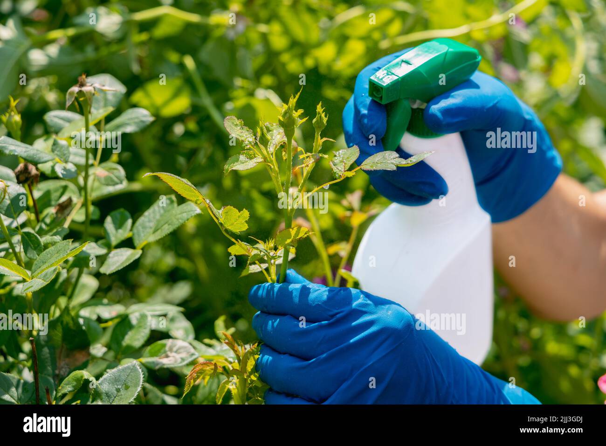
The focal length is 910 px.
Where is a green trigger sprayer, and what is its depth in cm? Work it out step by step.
Pixel: (439, 228)
Endpoints: (417, 46), (458, 352)
Size in pixels = √((458 − 417)² + (352 − 46)²) = 309 px
Physical size ≈ 23.9 cm
Distance = focal length × physical size ÷ size in pixels = 910 × 23.9 ÷ 309 = 70.4 cm
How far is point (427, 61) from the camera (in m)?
0.67
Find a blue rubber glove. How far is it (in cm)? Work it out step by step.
Pixel: (360, 352)
Endpoints: (253, 323), (537, 400)
Size in pixels = √((537 − 253)² + (400 − 323)²) = 294 px
Physical size ≈ 20.7 cm
Distance = focal length × physical size ÷ size in pixels = 910 × 20.7 ÷ 294 = 64.1 cm
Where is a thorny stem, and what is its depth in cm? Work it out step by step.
Pixel: (287, 191)
Endpoints: (281, 282), (290, 128)
Size in pixels = √((290 − 281)² + (282 − 128)²) = 154 px
Physical size ≈ 10.0 cm
Distance = focal length × physical size ÷ size in pixels = 910 × 10.0 ÷ 154 = 59.1 cm
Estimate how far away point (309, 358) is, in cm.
64.6
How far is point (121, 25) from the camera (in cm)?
89.0
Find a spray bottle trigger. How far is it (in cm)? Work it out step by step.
Pixel: (396, 123)
Endpoints: (389, 149), (402, 99)
Size in pixels = √((402 − 389)² + (149 − 99)²) = 52 px
Physical size ≈ 3.9 cm
Distance = focal length × physical size ÷ size in pixels = 910 × 3.9 ÷ 52 = 68.2 cm
